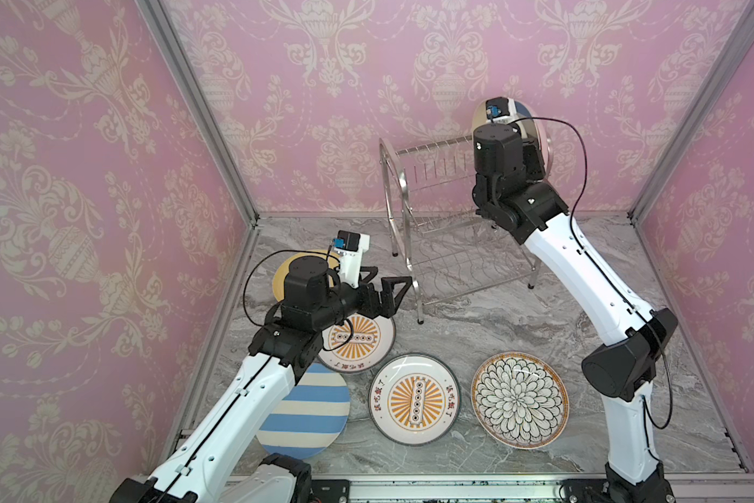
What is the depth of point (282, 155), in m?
1.11
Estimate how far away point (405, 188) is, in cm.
75.9
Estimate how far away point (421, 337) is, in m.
0.98
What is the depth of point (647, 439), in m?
0.61
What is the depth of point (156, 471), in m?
0.42
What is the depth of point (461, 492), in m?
0.78
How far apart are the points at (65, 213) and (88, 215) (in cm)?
4.1
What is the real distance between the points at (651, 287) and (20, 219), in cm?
128.5
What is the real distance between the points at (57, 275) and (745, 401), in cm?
130.9
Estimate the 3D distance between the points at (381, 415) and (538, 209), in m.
0.55
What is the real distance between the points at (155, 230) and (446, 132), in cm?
71.0
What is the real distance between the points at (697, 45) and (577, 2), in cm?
29.7
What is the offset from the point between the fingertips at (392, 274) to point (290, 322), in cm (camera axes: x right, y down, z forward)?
-14.0, 6.3, -16.2
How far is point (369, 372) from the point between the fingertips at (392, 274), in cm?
28.4
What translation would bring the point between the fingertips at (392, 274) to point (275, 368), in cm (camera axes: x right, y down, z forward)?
-13.4, 10.9, -24.0
